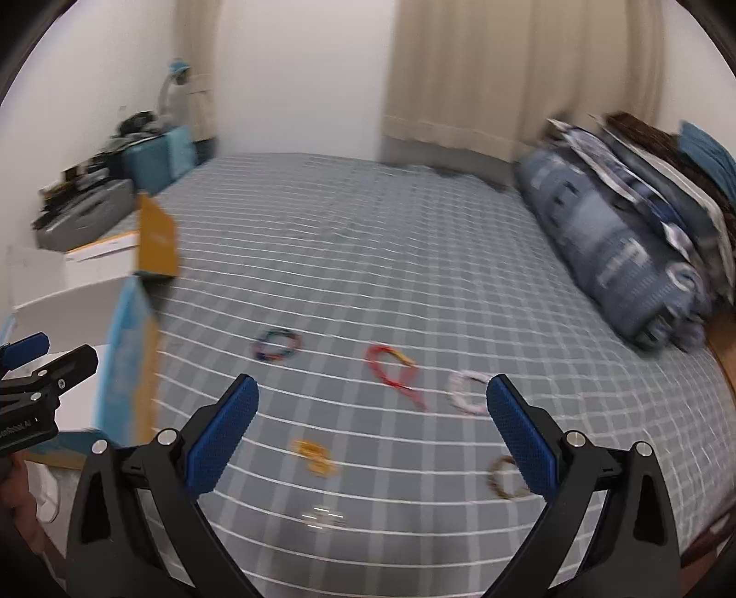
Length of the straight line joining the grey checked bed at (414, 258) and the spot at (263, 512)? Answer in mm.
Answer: 560 millimetres.
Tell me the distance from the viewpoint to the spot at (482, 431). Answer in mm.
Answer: 305 millimetres.
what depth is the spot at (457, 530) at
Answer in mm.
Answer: 209 millimetres.
